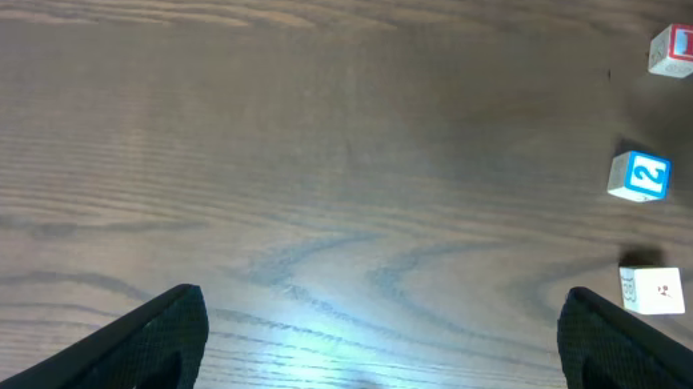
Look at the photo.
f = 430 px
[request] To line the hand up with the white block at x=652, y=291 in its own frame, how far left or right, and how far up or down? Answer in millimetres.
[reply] right 192 millimetres, then down 146 millimetres
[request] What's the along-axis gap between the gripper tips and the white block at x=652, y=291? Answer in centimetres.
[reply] ~15.9 centimetres
